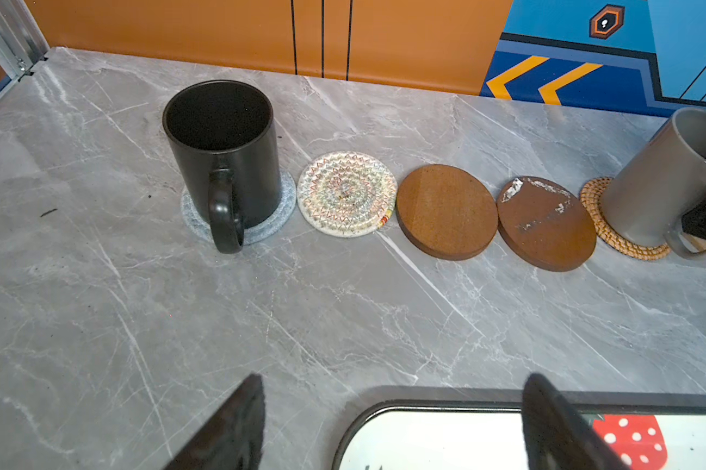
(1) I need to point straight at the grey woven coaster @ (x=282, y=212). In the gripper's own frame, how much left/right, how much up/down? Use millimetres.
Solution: left: 106 / down: 92
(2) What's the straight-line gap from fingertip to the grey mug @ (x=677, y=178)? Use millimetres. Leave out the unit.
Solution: 347
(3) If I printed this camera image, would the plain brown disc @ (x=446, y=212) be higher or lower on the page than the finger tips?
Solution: higher
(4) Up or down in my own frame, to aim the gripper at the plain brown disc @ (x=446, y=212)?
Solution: down
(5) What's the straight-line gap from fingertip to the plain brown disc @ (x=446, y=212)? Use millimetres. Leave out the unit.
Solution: 292
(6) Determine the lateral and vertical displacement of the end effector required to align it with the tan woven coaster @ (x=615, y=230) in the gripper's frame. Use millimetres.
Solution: right: 242 / down: 128
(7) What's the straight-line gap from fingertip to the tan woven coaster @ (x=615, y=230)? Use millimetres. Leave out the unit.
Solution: 384
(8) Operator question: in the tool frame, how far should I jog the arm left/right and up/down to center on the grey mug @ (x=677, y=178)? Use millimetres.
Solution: right: 255 / down: 51
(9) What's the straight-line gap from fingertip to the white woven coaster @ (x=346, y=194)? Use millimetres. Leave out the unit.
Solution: 293
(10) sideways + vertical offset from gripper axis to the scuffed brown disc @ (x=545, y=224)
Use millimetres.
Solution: right: 164 / down: 119
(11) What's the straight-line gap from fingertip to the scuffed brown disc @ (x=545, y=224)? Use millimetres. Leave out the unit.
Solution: 335
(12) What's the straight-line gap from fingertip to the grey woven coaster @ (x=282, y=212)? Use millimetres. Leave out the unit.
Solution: 286
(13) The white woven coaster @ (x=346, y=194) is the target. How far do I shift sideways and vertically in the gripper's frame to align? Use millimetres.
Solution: left: 47 / down: 88
